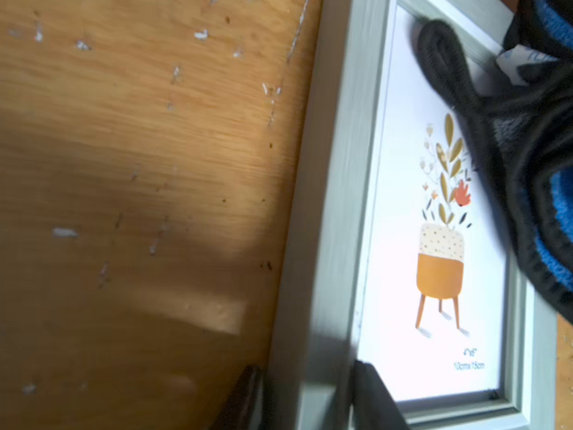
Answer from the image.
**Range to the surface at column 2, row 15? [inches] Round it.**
3 inches

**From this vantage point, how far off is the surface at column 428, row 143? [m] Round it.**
0.13 metres

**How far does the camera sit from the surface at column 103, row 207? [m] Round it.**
0.08 metres

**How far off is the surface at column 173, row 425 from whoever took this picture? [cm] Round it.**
9 centimetres

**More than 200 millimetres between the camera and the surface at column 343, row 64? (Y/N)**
N

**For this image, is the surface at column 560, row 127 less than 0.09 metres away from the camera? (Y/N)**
N

